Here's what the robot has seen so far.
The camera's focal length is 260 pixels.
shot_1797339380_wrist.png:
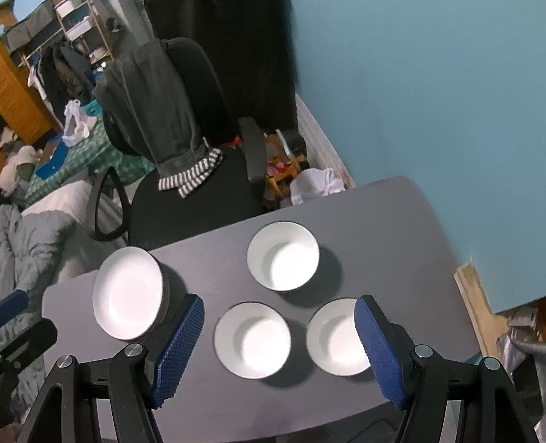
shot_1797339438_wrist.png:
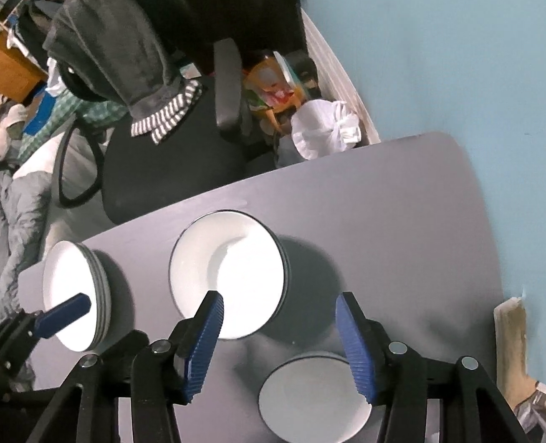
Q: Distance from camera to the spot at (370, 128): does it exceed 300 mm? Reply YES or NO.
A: YES
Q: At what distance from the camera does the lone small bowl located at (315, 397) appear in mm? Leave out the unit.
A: 190
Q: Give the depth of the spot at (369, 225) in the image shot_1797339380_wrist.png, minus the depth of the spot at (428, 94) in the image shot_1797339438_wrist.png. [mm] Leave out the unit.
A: 152
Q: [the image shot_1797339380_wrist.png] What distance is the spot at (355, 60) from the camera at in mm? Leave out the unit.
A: 483
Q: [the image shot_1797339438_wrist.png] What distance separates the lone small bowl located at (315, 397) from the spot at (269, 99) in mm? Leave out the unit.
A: 784
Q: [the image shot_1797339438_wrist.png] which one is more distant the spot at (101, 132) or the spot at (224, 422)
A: spot at (101, 132)
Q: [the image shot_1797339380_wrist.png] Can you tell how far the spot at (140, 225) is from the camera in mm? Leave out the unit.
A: 768
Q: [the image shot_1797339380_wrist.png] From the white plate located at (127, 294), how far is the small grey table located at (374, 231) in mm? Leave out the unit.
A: 467
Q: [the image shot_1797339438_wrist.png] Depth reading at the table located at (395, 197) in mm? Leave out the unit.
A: 258
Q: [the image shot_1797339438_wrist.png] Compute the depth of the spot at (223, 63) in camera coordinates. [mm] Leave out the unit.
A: 418
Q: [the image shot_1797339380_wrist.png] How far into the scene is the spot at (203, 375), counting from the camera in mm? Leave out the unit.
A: 347
